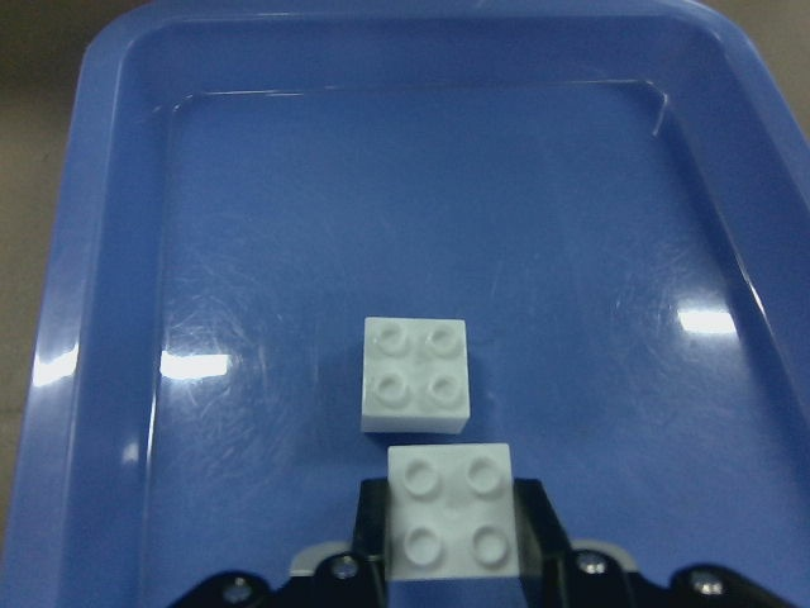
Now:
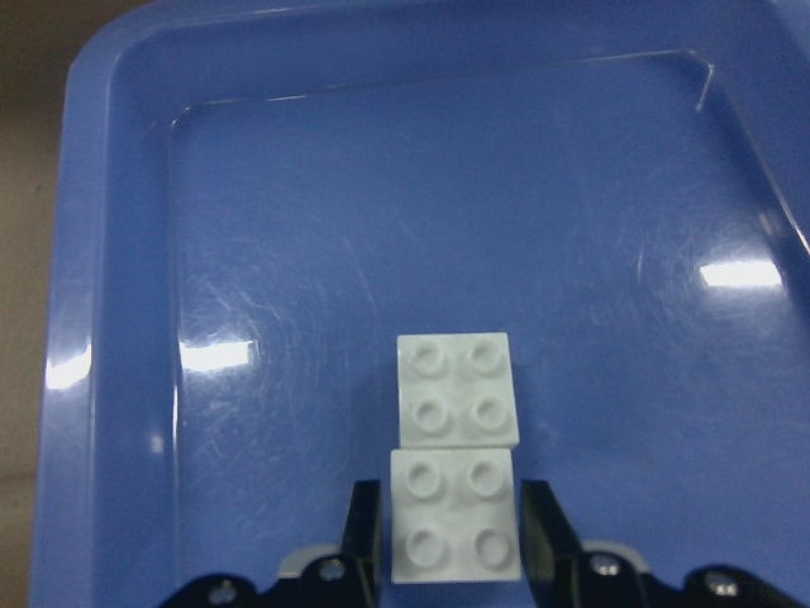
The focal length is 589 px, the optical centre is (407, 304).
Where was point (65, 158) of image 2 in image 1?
[75, 127]
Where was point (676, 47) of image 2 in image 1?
[637, 77]
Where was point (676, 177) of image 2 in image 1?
[628, 190]
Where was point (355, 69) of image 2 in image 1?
[346, 73]
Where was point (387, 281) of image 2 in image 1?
[361, 262]
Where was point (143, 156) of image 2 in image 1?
[146, 134]
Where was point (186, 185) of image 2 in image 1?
[183, 164]
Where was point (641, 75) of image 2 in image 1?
[604, 99]
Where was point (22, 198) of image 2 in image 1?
[29, 164]
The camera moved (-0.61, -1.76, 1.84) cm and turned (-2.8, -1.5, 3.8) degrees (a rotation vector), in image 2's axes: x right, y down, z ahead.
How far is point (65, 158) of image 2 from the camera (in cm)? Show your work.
Match in image 1: (75, 127)
Lens distortion: small
With the camera's turn undone = (75, 127) rotated by (2.8, 1.5, -3.8) degrees = (78, 120)
Disparity in y = 120 - 158 = -38 px
Pixels from centre = 120 - 304 = -184 px
Depth = (focal length * move down - pixels from centre * move ahead) / disparity = (589 * (-1.76) - (-184) * 1.84) / (-38) = (-1036.64 - (-338.56)) / (-38) = -698.08 / (-38) = 18.4 cm
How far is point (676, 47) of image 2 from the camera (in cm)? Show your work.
Match in image 1: (637, 77)
Lens distortion: small
With the camera's turn undone = (637, 77) rotated by (2.8, 1.5, -3.8) degrees = (643, 25)
Disparity in x = 643 - 676 = -33 px
Pixels from centre = 643 - 407 = 236 px
Depth = (focal length * move right - pixels from centre * move ahead) / disparity = (589 * (-0.61) - 236 * 1.84) / (-33) = (-359.29 - 434.24) / (-33) = -793.53 / (-33) = 24.0 cm
